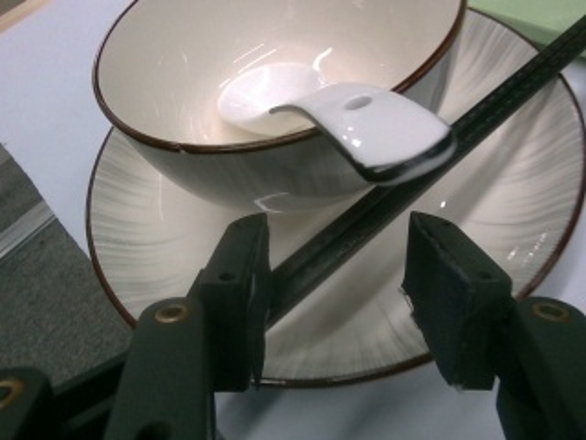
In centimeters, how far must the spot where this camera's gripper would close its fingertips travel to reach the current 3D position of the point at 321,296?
3.4

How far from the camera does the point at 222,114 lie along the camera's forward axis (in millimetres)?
161

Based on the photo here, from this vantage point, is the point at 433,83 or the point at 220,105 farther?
the point at 220,105

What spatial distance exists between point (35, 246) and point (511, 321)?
4.085 ft

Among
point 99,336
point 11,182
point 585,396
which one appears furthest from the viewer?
point 11,182

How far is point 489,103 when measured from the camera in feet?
0.426

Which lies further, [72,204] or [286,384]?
[72,204]

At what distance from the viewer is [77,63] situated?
27.2 cm

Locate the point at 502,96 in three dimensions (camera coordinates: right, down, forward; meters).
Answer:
(0.070, -0.041, 0.130)

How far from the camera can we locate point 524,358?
0.196 ft

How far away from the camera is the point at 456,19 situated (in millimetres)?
101

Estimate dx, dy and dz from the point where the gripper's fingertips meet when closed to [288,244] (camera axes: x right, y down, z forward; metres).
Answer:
(-0.013, 0.002, 0.041)

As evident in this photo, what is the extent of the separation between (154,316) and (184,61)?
118mm

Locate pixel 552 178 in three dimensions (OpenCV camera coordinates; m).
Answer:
(0.084, -0.013, 0.126)

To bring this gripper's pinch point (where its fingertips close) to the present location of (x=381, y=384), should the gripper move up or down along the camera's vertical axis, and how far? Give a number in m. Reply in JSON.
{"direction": "down", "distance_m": 0.046}

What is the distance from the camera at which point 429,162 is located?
0.064 m

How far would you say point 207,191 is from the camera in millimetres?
115

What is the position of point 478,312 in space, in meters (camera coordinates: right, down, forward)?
(0.032, 0.016, 0.068)

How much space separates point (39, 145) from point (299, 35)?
169mm

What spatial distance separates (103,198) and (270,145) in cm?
9.8

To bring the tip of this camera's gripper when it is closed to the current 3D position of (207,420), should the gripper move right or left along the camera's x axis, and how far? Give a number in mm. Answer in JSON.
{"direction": "left", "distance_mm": 22}

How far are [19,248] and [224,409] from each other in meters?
1.189

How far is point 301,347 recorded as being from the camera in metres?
0.129

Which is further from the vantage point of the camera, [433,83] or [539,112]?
[539,112]

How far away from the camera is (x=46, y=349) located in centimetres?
91.4

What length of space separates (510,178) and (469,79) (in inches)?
2.04

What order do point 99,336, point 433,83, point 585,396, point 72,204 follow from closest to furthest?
point 585,396
point 433,83
point 72,204
point 99,336
